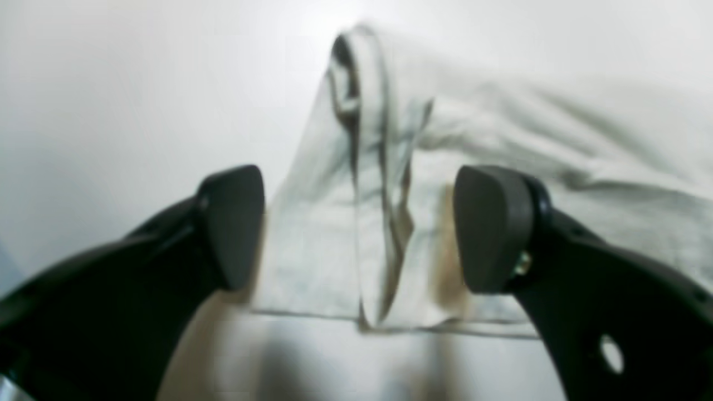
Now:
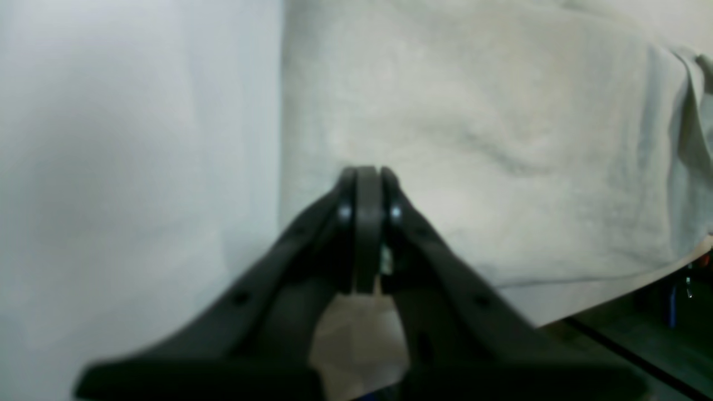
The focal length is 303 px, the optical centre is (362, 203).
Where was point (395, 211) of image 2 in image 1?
on the gripper
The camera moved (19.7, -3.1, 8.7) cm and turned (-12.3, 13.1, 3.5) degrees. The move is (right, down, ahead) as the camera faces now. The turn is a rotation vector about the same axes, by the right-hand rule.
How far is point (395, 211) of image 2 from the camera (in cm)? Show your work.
Same point in image 1: it moves with the camera, so can't triangulate
Estimated depth ≈ 9.6 cm
